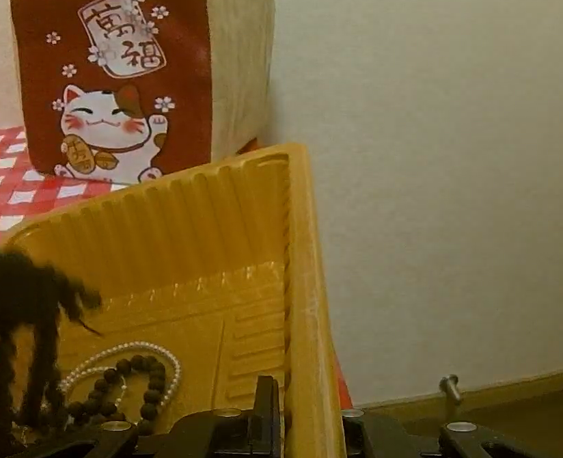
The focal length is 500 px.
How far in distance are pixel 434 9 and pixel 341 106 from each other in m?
0.21

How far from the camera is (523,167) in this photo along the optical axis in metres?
0.85

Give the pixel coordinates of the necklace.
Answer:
(2, 378)

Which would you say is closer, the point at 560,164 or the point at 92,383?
the point at 92,383

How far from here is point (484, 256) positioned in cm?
93.2

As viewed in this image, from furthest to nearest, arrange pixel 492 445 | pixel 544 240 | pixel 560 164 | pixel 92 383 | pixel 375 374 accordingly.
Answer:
pixel 375 374 > pixel 544 240 > pixel 560 164 > pixel 92 383 > pixel 492 445

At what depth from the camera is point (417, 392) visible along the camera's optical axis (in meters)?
1.10

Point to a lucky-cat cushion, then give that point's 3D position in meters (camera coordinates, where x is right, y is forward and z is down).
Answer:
(128,81), at (-0.139, 0.439, -0.136)

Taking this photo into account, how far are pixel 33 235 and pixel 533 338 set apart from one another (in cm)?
110.1

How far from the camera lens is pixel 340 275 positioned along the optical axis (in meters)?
0.91

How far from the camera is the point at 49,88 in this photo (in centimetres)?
46.5

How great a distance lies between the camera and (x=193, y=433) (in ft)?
0.28

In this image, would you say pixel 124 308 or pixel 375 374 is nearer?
pixel 124 308

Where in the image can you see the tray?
(299, 273)

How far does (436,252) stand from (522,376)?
50.5 cm

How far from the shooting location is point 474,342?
3.430 ft

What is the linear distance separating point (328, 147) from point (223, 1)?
0.41 meters

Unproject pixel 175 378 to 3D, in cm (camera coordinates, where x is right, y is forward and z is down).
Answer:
(-4.9, 22.7, 6.9)

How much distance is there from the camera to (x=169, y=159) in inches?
18.05

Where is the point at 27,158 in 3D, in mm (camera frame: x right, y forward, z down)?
(-303, 555, -88)
